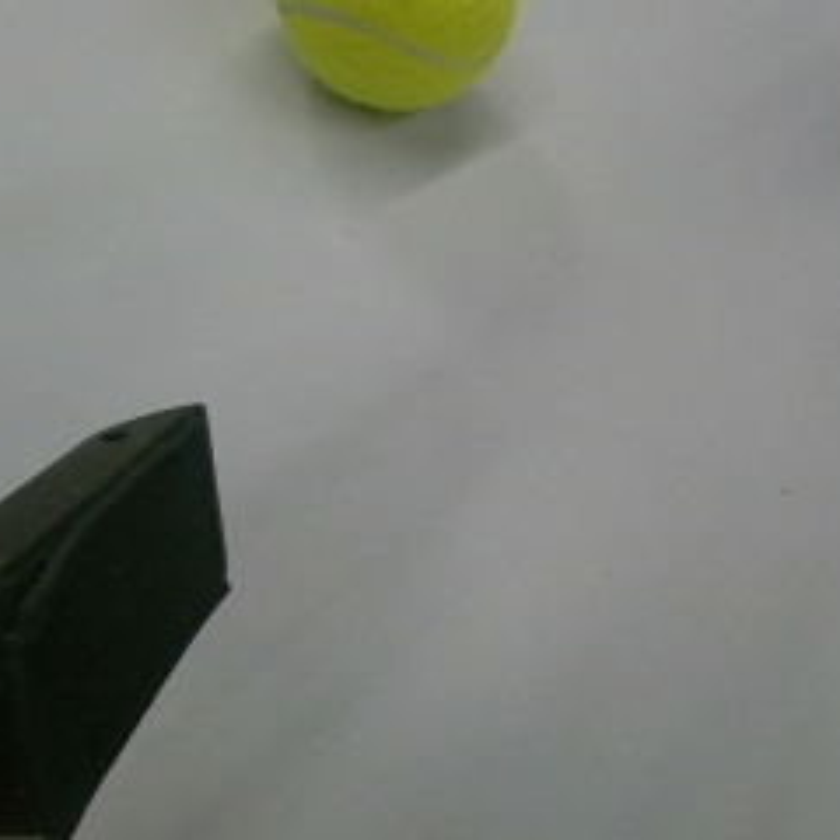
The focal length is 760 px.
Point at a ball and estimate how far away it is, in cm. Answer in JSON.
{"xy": [397, 47], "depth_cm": 18.5}
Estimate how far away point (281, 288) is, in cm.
19.0
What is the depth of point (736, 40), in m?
0.300
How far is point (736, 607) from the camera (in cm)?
19.4
